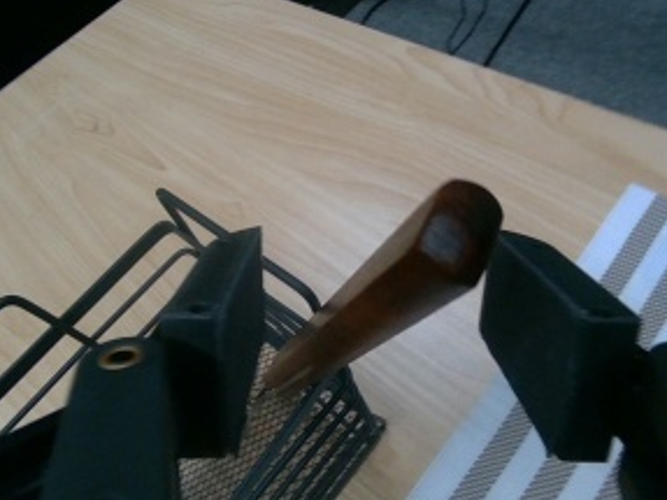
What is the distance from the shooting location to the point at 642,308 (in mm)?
251

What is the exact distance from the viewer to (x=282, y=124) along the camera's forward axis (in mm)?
371

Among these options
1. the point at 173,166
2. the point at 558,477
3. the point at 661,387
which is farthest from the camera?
the point at 173,166

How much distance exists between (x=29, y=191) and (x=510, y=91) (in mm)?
366

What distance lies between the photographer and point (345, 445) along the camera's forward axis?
227 mm

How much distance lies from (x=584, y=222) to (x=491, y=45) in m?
1.141

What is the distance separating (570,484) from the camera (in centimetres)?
21.8

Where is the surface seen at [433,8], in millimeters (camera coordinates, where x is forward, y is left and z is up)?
(1394, -276, 669)

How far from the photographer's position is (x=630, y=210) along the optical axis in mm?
280

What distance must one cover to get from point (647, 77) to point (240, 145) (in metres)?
1.117

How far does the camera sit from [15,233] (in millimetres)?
366

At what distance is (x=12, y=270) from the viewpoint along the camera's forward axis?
346 millimetres

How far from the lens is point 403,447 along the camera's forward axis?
239 millimetres

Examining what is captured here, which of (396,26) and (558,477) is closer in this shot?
(558,477)

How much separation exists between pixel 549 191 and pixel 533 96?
8.1cm

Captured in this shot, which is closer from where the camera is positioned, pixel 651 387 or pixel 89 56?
pixel 651 387

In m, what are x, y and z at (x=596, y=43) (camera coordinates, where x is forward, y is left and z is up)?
(1.208, -0.627, 0.495)
